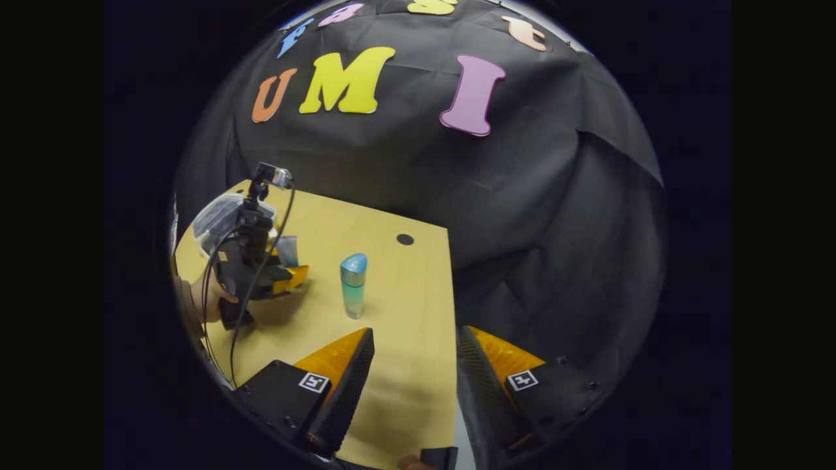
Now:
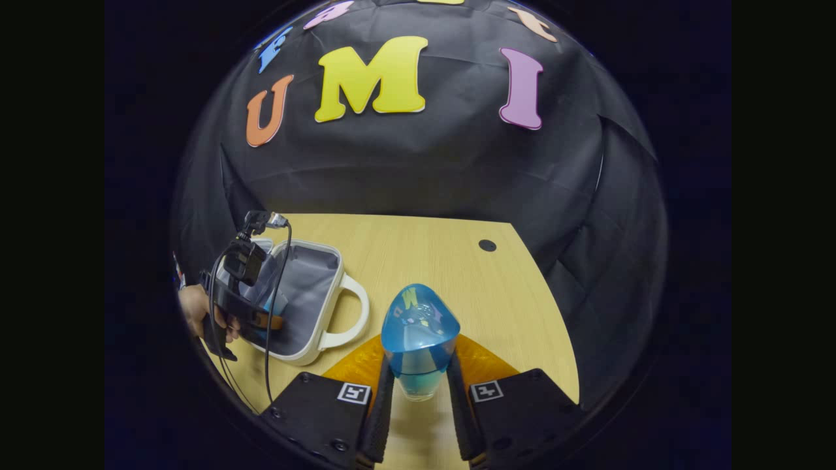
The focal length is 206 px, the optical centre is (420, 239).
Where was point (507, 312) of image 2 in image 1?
[384, 298]
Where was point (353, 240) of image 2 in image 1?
[292, 212]
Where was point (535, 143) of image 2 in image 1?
[483, 151]
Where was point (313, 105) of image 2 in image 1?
[300, 98]
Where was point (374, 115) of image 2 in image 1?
[338, 113]
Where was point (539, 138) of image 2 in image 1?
[489, 147]
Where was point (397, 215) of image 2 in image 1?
[341, 201]
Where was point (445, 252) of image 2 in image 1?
[359, 236]
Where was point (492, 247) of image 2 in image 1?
[409, 241]
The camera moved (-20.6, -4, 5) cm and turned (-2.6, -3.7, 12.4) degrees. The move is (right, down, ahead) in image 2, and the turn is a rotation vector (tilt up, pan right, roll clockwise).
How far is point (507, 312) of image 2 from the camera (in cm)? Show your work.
In image 1: (384, 298)
Lens distortion: too large to triangulate
Estimated depth ≈ 38.8 cm
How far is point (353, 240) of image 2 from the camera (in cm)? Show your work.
In image 1: (292, 212)
Lens distortion: too large to triangulate
Estimated depth ≈ 55.7 cm
